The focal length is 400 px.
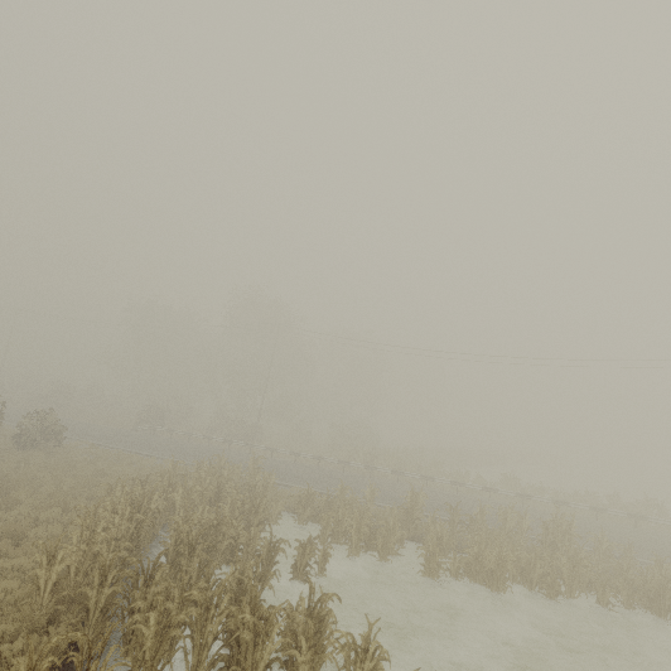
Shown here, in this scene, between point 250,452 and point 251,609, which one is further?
point 250,452

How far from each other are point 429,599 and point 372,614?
2427mm

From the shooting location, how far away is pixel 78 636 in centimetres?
529

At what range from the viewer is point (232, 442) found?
32529 millimetres

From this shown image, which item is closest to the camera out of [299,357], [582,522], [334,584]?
[334,584]

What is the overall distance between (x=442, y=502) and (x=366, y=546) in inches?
368

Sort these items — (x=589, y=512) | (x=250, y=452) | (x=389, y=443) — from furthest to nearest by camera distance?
(x=389, y=443) → (x=250, y=452) → (x=589, y=512)

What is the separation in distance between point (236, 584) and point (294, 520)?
8.32 metres

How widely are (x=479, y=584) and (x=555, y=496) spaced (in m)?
16.8

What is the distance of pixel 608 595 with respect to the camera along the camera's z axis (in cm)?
1207

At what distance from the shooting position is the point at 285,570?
41.8 feet

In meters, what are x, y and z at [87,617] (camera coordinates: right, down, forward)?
(-4.46, 5.10, 7.00)

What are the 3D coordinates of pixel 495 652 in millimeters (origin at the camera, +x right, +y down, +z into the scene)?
(4062, 8123, 9811)

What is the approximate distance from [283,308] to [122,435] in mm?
24198

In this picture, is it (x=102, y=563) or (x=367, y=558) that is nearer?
(x=102, y=563)

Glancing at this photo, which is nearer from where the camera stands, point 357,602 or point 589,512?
point 357,602

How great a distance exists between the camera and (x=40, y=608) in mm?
7547

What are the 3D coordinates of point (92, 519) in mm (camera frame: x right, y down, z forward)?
(-6218, 4740, 10107)

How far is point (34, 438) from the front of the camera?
22035mm
